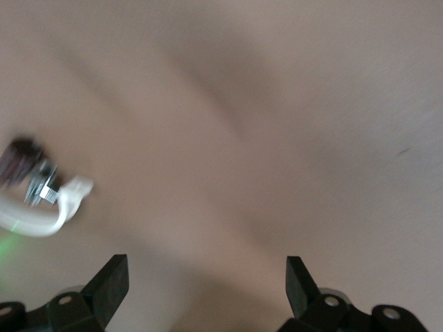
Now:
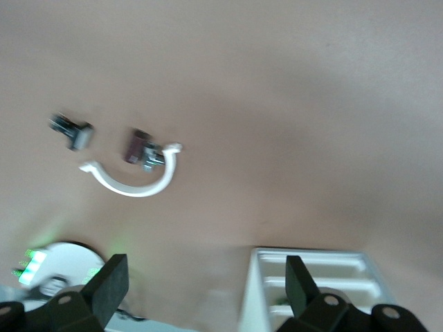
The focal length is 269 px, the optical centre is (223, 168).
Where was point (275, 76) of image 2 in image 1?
[285, 159]
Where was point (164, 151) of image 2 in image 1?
[64, 187]
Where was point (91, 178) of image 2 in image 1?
out of view
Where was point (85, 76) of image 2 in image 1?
out of view
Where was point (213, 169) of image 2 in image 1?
[138, 237]
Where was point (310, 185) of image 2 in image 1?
[272, 314]
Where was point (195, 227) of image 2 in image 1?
hidden
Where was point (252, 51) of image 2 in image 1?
[262, 100]
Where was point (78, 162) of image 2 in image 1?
out of view
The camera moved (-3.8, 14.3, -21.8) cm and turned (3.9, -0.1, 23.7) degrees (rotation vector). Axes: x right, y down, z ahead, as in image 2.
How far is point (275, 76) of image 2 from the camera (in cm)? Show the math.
Same point in image 1: (285, 159)
Lens distortion: small
Without the rotation = (285, 159) rotated by (-3.9, 0.1, -23.7) degrees = (280, 153)
Disparity in y = 153 - 76 = 77 px
Pixels from centre = 153 - 168 = -15 px
Depth = (focal length * move down - pixels from centre * move ahead) / disparity = (269 * 14.3 - (-15) * (-21.8)) / 77 = (3846.7 - 327) / 77 = 3519.7 / 77 = 45.7 cm
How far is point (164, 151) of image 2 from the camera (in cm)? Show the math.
Same point in image 1: (64, 187)
Lens distortion: small
Without the rotation = (64, 187) rotated by (-3.9, 0.1, -23.7) degrees = (87, 268)
Disparity in y = 268 - 151 = 117 px
Pixels from centre = 268 - 168 = 100 px
Depth = (focal length * move down - pixels from centre * move ahead) / disparity = (269 * 14.3 - 100 * (-21.8)) / 117 = (3846.7 - (-2180)) / 117 = 6026.7 / 117 = 51.5 cm
